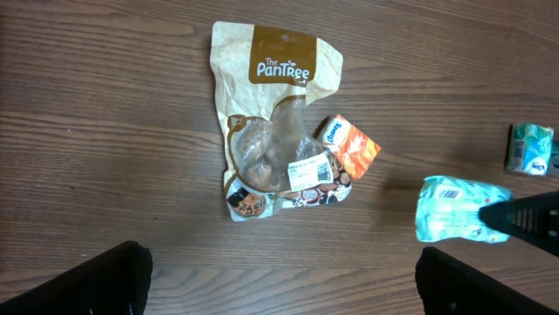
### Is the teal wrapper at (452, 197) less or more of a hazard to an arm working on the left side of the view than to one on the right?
Less.

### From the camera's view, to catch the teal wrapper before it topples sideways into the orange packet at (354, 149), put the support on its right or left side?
Left.

